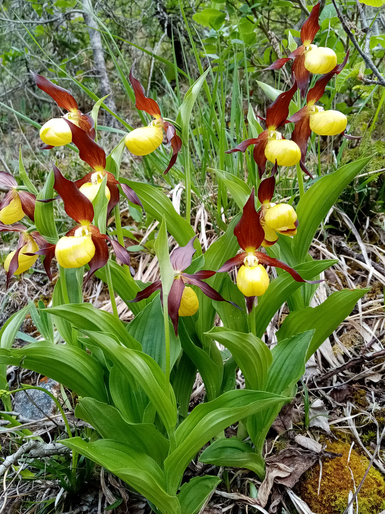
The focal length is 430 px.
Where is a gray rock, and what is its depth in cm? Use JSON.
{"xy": [38, 399], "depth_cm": 64.1}
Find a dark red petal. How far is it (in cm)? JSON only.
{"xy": [283, 266], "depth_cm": 39.6}
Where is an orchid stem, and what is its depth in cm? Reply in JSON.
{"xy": [187, 182], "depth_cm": 49.4}
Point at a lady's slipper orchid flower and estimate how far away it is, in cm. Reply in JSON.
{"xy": [253, 257], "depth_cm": 40.2}
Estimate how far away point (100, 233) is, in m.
0.398
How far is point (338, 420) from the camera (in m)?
0.519
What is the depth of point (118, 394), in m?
0.435
